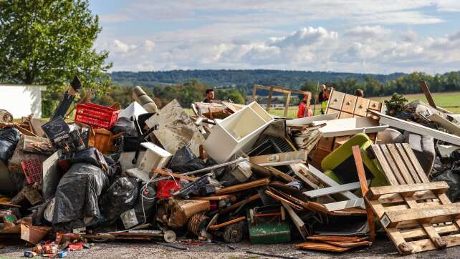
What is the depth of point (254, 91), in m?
11.969
